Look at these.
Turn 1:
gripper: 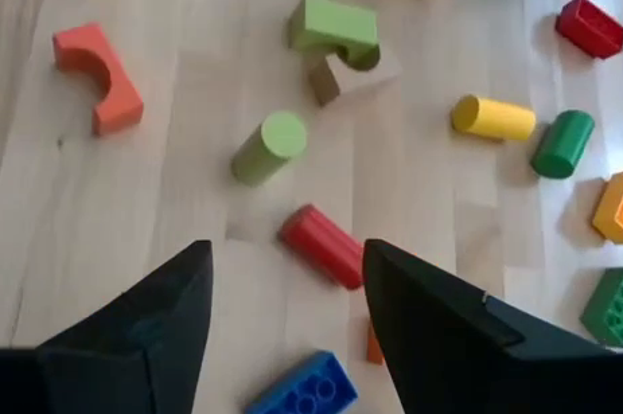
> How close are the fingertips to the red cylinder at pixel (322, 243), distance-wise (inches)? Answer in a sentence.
Distance is 7 in.
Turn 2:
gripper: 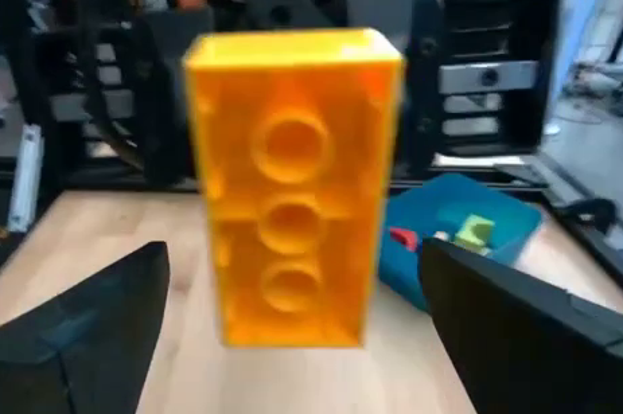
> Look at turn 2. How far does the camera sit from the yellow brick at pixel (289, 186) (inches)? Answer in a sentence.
I'd estimate 3 in.
